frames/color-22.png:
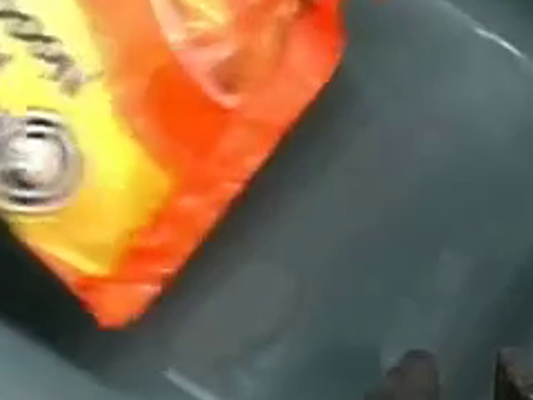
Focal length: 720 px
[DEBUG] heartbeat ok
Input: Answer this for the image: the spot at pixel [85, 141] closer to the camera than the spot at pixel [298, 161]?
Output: Yep
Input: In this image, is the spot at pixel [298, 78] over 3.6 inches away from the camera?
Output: Yep
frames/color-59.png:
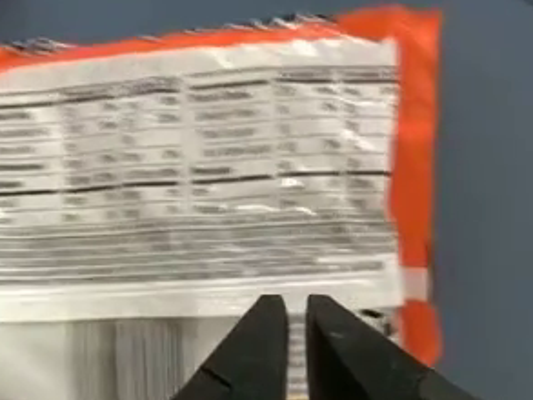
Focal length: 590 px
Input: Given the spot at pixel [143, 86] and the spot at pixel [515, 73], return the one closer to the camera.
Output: The spot at pixel [143, 86]
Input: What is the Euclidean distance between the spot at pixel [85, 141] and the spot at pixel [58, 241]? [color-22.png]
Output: About 0.9 inches
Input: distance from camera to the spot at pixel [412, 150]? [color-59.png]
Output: About 5.3 inches
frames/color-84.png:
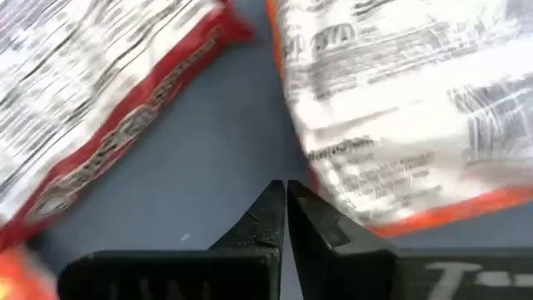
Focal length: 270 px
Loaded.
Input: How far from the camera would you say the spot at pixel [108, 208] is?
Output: About 5.0 inches
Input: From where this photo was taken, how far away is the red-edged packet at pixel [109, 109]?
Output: About 3.8 inches
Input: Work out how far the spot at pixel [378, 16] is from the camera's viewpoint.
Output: About 3.3 inches
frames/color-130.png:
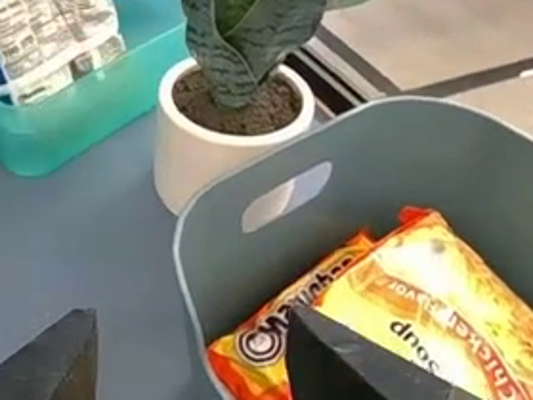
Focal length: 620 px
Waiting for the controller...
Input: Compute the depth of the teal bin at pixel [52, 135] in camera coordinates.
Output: About 15.4 inches
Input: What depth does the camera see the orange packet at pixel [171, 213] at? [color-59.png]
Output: About 5.2 inches
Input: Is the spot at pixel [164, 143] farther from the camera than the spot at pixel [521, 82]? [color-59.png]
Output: Nope
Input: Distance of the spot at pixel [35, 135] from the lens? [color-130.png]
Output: About 14.9 inches
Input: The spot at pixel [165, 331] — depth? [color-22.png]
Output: About 8.1 inches
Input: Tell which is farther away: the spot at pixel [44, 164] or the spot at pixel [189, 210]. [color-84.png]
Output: The spot at pixel [189, 210]
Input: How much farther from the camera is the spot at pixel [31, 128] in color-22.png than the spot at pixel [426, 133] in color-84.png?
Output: 4.0 inches
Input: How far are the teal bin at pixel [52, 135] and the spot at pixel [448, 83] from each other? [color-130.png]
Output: About 77.6 inches
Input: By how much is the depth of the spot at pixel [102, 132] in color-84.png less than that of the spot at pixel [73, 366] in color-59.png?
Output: 1.2 inches
